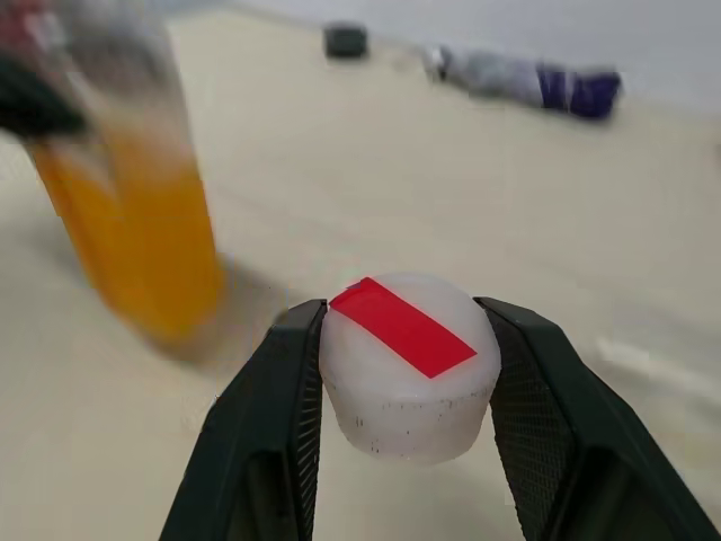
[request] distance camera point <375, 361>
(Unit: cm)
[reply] 7.9 cm
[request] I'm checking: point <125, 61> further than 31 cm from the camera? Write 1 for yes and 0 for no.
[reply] 0
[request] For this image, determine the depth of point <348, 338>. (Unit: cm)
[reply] 8.4 cm
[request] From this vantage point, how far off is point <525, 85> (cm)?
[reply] 51.5 cm
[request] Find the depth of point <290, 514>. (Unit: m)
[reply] 0.064 m
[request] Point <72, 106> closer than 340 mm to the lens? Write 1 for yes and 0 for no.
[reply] 1
